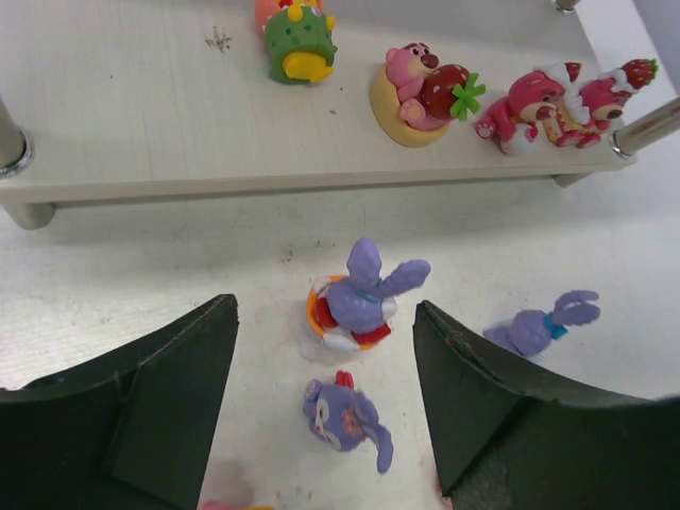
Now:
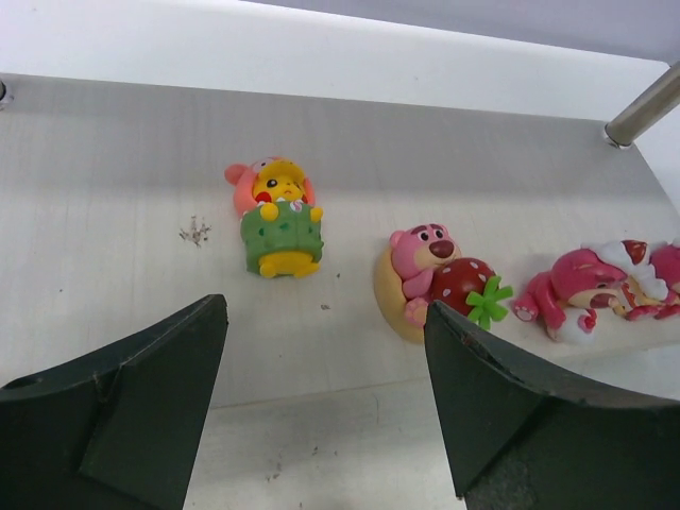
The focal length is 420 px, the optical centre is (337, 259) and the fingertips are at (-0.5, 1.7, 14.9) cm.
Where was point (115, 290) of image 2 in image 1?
[158, 81]
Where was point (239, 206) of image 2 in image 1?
[261, 13]
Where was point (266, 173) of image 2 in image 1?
out of view
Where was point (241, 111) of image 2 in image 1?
out of view
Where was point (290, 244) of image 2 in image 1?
[313, 42]
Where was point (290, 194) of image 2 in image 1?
[308, 3]
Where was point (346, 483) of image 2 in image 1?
[343, 267]
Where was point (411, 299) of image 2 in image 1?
[405, 101]
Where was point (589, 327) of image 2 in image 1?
[532, 137]
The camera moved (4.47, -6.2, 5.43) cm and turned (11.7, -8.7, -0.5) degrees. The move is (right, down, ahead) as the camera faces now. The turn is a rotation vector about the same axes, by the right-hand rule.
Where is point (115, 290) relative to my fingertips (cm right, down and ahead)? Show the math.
In image 1: (158, 81)
Lens distortion: small
With the camera's turn undone = (158, 81) rotated by (-11.7, 8.7, 0.5) degrees = (239, 180)
Shift in x = 239 - 115 = 124 px
Pixels from centre = 239 - 337 = -98 px
Depth = (focal length * move right - pixels from centre * move ahead) / shift = (420 * 4.47 - (-98) * 5.43) / 124 = (1877.4 - (-532.14)) / 124 = 2409.54 / 124 = 19.4 cm
Right of the camera = (x - centre x) * depth / focal length = (115 - 337) * 19.4 / 420 = -10.3 cm
Down from the camera = (y - centre y) * depth / focal length = (290 - 259) * 19.4 / 420 = 1.4 cm
From the fingertips = (right, down, depth) - fingertips = (-10.3, 1.4, 19.4) - (-0.5, 1.7, 14.9) = (-9.8, -0.3, 4.5) cm
If I closed now, would that point be between the fingertips? no
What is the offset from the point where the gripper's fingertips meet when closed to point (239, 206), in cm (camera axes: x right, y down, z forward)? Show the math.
In image 1: (261, 13)
Lens distortion: small
With the camera's turn undone = (261, 13) rotated by (-11.7, 8.7, 0.5) degrees = (331, 120)
Shift in x = 331 - 239 = 92 px
Pixels from centre = 331 - 337 = -6 px
Depth = (focal length * move right - pixels from centre * move ahead) / shift = (420 * 4.47 - (-6) * 5.43) / 92 = (1877.4 - (-32.58)) / 92 = 1909.98 / 92 = 20.8 cm
Right of the camera = (x - centre x) * depth / focal length = (239 - 337) * 20.8 / 420 = -4.9 cm
Down from the camera = (y - centre y) * depth / focal length = (206 - 259) * 20.8 / 420 = -2.6 cm
From the fingertips = (right, down, depth) - fingertips = (-4.9, -2.6, 20.8) - (-0.5, 1.7, 14.9) = (-4.4, -4.3, 5.9) cm
If I closed now, would that point be between the fingertips? no
